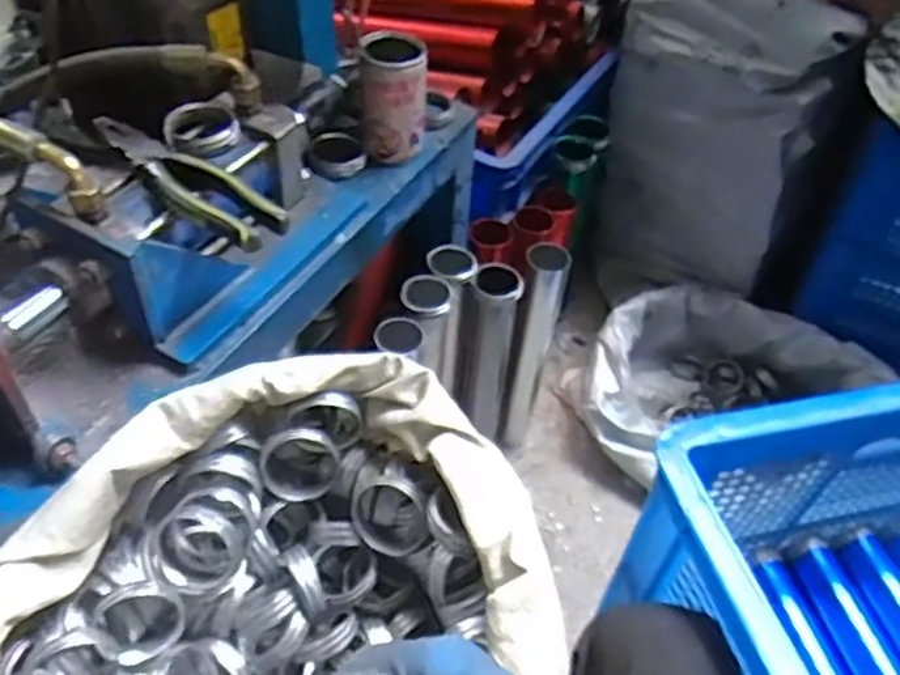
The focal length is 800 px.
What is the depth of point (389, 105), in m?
0.747
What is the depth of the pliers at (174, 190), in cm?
61.6
